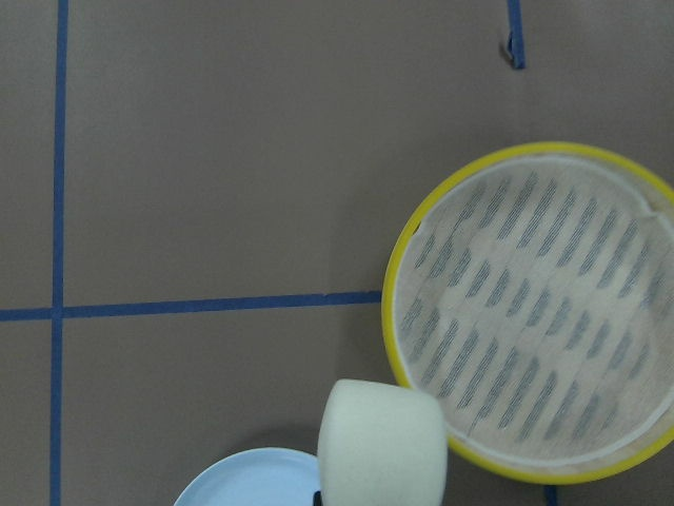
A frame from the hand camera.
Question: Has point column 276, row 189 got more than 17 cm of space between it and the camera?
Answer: Yes.

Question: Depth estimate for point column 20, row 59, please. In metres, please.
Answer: The camera is 0.455 m from point column 20, row 59.

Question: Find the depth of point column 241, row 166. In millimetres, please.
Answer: Its depth is about 422 mm.

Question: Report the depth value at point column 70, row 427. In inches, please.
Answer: Roughly 16.5 in from the viewpoint.

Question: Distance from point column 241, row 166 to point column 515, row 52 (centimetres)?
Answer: 24.7 cm or so.

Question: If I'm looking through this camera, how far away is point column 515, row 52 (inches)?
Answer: I'd estimate 15.9 in.

